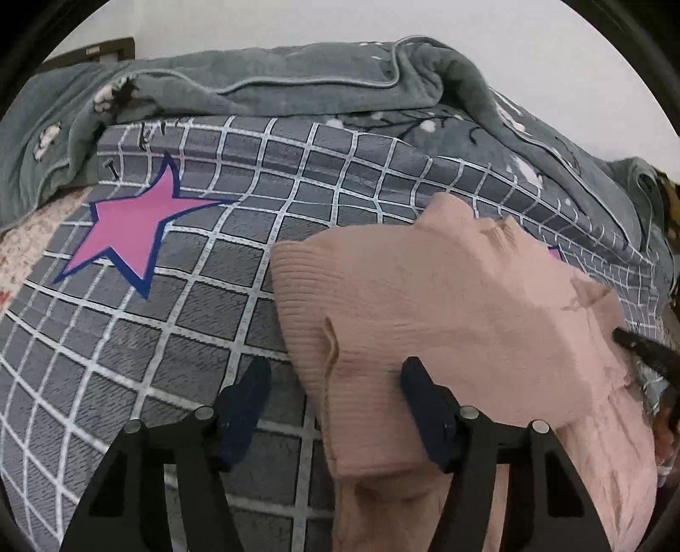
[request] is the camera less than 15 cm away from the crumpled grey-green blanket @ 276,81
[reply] nope
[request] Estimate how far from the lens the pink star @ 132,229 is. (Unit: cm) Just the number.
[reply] 16.4
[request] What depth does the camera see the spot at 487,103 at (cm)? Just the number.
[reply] 23.2
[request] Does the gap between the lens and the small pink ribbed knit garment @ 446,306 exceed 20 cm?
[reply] nope
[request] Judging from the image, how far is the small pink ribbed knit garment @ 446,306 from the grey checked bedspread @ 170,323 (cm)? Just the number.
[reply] 16.1
